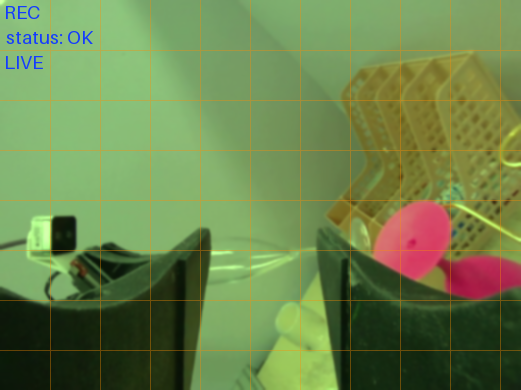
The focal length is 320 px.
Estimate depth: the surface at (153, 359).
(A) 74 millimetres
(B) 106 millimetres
A
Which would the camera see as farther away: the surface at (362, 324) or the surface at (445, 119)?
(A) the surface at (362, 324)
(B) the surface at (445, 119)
B
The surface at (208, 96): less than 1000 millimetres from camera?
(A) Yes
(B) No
A
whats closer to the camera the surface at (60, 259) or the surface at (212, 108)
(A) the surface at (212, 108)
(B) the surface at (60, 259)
B
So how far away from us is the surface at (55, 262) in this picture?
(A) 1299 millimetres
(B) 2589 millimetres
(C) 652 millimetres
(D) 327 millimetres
D
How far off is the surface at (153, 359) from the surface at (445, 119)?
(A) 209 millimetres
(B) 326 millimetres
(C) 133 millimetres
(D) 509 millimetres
D
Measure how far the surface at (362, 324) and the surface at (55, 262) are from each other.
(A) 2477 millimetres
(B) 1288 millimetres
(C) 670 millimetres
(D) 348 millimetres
D
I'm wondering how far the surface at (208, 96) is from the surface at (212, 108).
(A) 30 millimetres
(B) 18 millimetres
A
